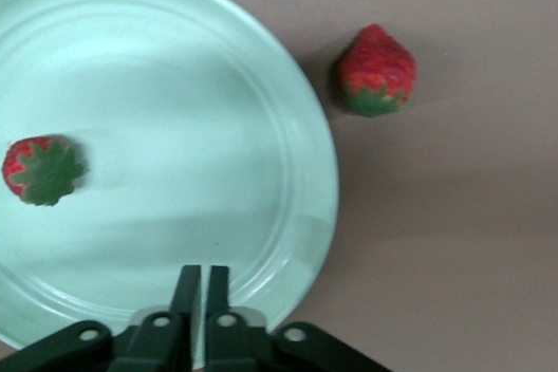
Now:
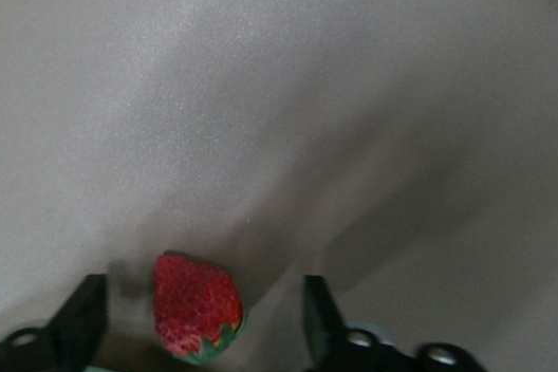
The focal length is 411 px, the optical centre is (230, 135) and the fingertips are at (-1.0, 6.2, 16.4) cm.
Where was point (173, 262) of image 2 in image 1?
[378, 30]
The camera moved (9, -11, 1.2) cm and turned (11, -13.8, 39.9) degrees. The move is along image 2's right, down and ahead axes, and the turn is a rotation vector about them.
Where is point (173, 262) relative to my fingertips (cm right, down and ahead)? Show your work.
Match in image 1: (378, 30)
Lens distortion: small
Corrected for the turn = (378, 30) rotated by (-11, 13.8, -39.9) degrees = (398, -7)
Parallax in y = -7 - 262 = -269 px
Pixels from centre = -7 - 135 = -142 px
Depth = (focal length * move down - pixels from centre * move ahead) / parallax = (411 * (-11) - (-142) * 1.2) / (-269) = (-4521 - (-170.4)) / (-269) = -4350.6 / (-269) = 16.2 cm
Right of the camera = (x - centre x) * depth / focal length = (173 - 230) * 16.2 / 411 = -2.2 cm
Down from the camera = (y - centre y) * depth / focal length = (262 - 135) * 16.2 / 411 = 5.0 cm
Offset = (right, down, depth) - fingertips = (-2.2, 5.0, 16.2) - (-1.0, 6.2, 16.4) = (-1.2, -1.2, -0.2) cm
Between the fingers? maybe
